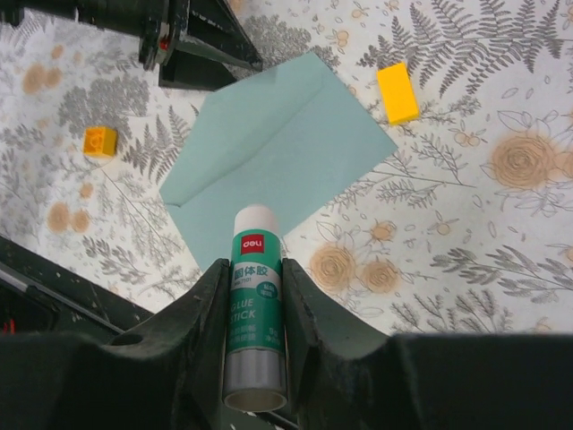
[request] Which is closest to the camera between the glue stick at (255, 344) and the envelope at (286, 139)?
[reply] the glue stick
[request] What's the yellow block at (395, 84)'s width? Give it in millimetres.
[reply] 25 millimetres
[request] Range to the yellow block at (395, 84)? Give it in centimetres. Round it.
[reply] 33 centimetres
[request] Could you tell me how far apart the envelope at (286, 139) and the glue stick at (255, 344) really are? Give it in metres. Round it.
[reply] 0.29 metres
